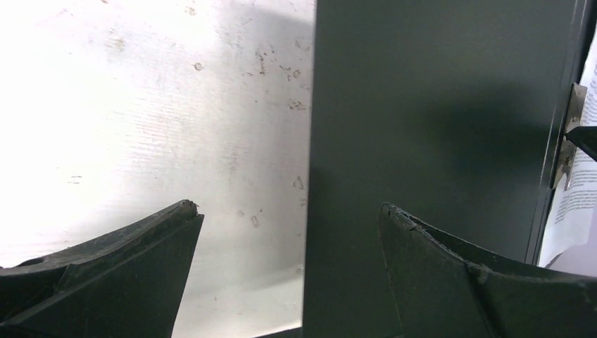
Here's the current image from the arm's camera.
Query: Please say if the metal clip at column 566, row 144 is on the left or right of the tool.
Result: Should be right.
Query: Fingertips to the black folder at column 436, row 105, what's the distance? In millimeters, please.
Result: I'd put it at 125 mm.
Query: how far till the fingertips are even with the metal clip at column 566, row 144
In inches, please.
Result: Approximately 4.6 in.
